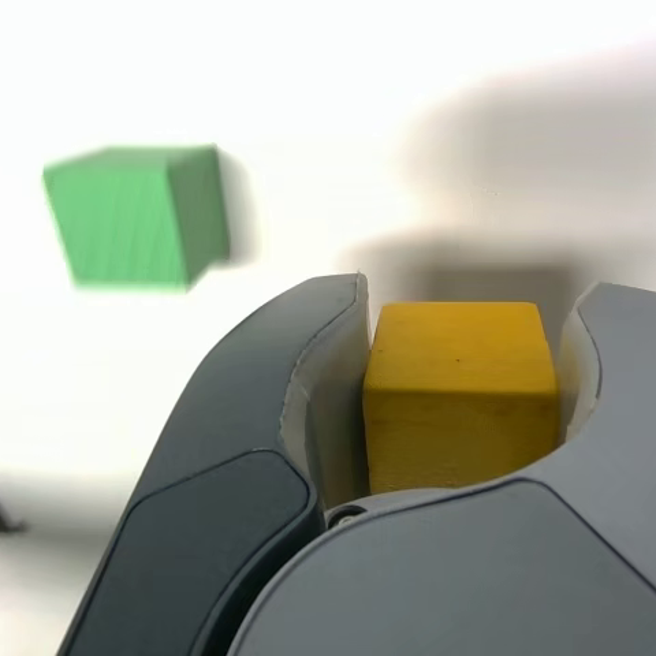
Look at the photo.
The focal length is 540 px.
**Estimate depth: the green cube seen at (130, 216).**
16.1 centimeters.

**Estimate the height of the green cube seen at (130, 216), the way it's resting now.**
4.1 centimeters.

